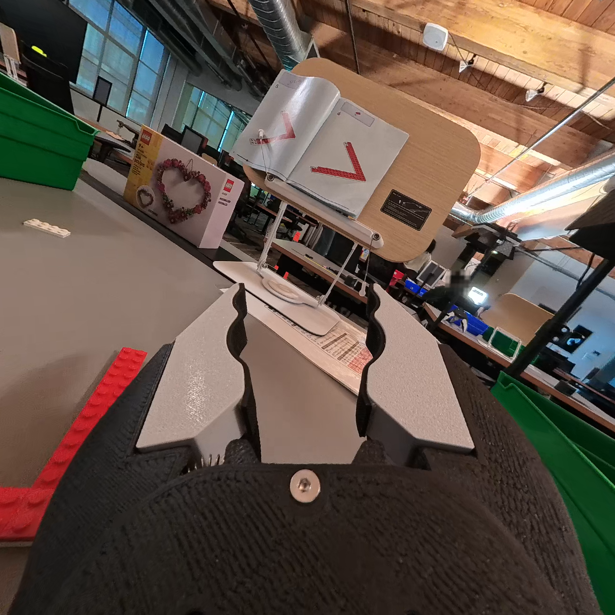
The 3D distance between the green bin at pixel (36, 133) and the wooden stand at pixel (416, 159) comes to 51.9 cm.
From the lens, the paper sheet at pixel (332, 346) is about 38.5 cm away.
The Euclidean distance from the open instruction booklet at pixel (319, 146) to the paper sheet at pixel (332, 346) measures 31.0 cm.
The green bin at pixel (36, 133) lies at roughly 32.9 cm from the camera.
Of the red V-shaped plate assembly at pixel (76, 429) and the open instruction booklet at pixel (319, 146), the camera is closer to the red V-shaped plate assembly.
